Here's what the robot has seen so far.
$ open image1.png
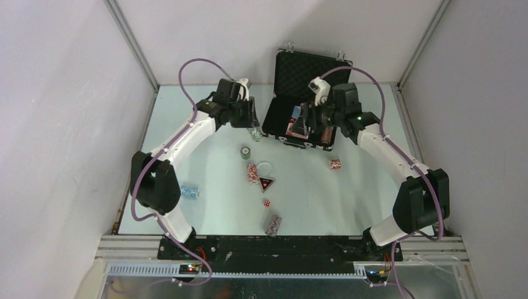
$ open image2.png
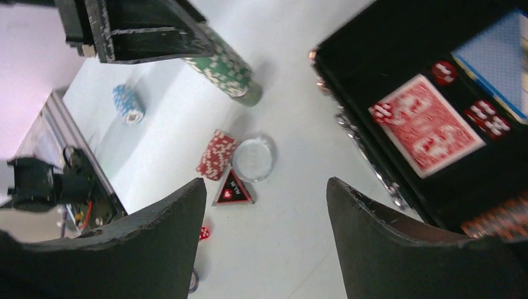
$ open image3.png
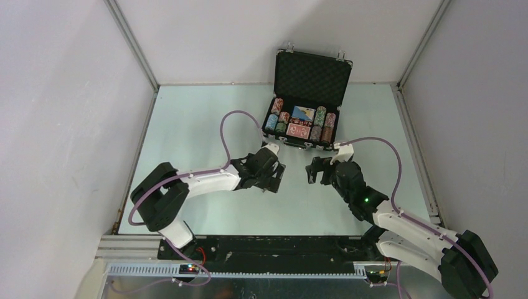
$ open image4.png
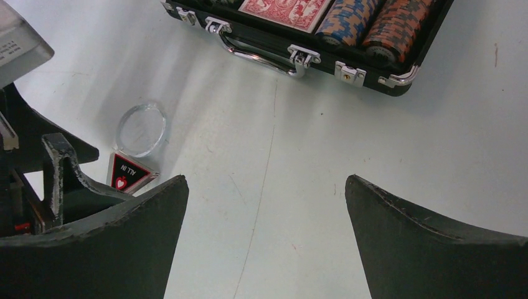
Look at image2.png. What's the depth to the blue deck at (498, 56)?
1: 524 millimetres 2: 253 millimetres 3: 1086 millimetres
2
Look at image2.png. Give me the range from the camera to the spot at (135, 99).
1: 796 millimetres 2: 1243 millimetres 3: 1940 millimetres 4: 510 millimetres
4
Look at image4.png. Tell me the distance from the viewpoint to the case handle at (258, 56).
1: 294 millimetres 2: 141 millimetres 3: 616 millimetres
1
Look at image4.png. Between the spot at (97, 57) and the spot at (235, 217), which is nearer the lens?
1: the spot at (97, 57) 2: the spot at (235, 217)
2
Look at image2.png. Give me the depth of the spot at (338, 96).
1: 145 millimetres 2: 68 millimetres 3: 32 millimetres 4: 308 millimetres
4
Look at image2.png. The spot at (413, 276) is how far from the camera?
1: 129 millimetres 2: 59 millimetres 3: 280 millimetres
2
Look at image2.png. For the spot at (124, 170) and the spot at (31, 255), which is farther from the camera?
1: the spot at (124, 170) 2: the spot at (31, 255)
1
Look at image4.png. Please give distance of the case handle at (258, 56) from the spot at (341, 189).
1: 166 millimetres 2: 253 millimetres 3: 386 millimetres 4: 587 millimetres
1
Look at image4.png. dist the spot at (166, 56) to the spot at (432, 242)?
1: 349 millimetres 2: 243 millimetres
1
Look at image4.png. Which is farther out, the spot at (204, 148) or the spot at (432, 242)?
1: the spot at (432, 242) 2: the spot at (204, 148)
2
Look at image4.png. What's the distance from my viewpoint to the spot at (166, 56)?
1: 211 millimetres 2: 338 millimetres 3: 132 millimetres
2
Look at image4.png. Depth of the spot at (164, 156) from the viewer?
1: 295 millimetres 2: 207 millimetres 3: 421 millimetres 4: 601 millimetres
1
